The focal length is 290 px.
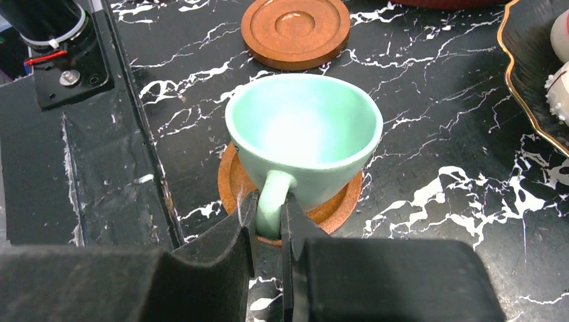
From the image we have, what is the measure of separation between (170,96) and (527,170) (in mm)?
307

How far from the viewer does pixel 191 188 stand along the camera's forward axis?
0.762 ft

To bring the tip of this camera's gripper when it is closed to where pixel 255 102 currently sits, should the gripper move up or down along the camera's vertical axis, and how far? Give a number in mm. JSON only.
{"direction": "up", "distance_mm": 55}

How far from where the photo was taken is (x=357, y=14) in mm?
305

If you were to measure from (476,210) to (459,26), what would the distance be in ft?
0.633

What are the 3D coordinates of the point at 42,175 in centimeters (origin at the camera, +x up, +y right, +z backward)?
(-1.0, -20.6, -24.5)

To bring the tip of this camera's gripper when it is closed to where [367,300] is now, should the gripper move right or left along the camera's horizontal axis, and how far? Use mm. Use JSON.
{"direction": "right", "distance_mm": 16}

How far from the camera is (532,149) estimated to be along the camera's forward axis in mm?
228

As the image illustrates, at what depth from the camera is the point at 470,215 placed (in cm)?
21.0

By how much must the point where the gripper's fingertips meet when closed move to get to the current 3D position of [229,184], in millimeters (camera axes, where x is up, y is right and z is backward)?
(2, -34, -74)

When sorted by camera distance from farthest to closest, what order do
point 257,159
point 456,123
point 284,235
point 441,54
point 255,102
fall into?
1. point 441,54
2. point 456,123
3. point 255,102
4. point 257,159
5. point 284,235

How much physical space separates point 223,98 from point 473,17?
266mm

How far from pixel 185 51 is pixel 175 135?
3.99 inches

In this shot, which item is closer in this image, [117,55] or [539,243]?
[539,243]

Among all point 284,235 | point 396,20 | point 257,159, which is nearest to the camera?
point 284,235

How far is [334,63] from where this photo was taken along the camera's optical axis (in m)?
0.279

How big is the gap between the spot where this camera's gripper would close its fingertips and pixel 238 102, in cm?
5.8

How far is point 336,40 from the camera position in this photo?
0.274 meters

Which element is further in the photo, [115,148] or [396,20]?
[396,20]

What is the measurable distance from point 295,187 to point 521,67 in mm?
223

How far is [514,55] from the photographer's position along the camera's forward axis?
228 mm

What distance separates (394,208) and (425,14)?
216mm

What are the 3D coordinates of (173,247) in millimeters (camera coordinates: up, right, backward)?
(-62, -83, -214)

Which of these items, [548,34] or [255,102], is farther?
[548,34]

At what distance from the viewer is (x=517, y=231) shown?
20.3cm

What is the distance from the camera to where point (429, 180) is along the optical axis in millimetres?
223

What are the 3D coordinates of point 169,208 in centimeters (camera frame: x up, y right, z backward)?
(-3.5, -9.1, -22.8)
